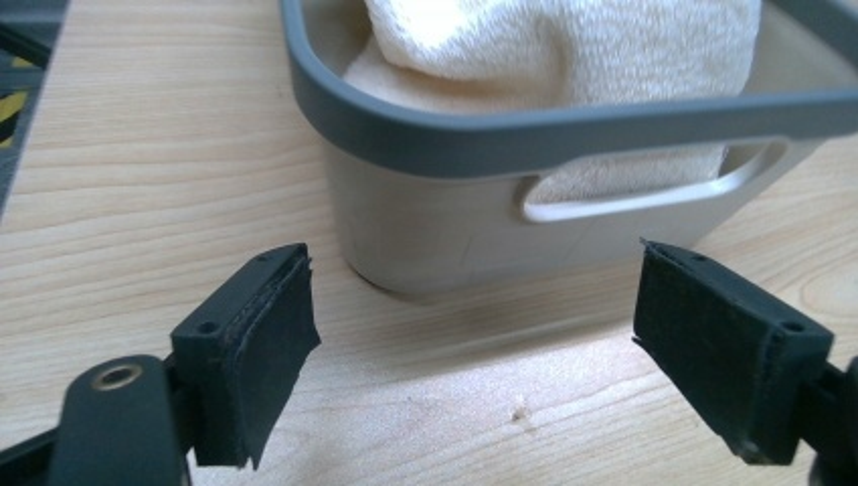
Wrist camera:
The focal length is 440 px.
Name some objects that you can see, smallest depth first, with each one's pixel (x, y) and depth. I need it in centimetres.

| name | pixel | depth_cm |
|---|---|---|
| gray plastic basket | [423, 201] | 11.4 |
| white towel | [462, 57] | 14.1 |

